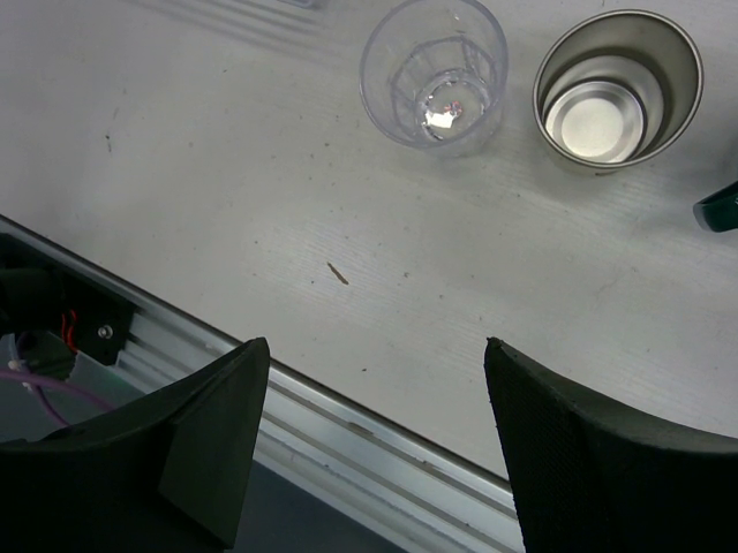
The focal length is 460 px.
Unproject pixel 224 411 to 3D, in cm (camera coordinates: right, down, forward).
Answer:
(-3.6, 3.0, 10.7)

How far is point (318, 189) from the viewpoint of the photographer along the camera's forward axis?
1.199 ft

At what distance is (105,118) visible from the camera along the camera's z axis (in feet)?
1.409

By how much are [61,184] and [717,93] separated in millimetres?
559

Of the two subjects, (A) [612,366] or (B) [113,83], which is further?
(B) [113,83]

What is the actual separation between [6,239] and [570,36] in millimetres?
540

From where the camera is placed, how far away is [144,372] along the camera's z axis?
0.437 m

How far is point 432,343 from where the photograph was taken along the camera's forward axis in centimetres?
34.5

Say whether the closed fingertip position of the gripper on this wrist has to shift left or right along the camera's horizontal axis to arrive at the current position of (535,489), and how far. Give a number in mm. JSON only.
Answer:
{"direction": "right", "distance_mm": 37}

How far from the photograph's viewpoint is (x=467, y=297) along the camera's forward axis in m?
0.334

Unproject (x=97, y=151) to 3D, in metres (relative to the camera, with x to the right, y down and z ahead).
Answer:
(-0.273, -0.129, 0.436)

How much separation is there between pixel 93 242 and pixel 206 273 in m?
0.139

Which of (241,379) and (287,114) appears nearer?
(241,379)

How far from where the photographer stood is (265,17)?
0.368 m

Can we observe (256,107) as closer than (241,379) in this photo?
No

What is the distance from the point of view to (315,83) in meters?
0.359

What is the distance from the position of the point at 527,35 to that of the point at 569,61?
66 mm

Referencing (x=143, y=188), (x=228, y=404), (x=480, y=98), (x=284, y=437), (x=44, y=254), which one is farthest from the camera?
(x=44, y=254)

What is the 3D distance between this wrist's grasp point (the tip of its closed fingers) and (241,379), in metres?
0.046

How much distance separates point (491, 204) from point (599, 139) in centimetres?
8.0

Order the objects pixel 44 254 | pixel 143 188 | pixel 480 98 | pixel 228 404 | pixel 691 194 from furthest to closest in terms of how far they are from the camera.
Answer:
pixel 44 254
pixel 143 188
pixel 480 98
pixel 691 194
pixel 228 404

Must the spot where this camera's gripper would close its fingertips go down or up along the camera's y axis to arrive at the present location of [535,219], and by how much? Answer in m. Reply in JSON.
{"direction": "up", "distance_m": 0.063}

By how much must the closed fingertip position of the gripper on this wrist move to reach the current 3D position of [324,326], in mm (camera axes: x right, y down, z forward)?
(-43, 17, 224)

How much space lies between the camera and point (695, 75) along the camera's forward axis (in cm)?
21.4

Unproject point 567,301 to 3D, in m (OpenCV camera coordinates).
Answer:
(0.131, 0.012, 0.312)

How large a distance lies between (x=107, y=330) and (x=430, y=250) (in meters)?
0.317

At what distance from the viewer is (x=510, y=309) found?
0.325 metres
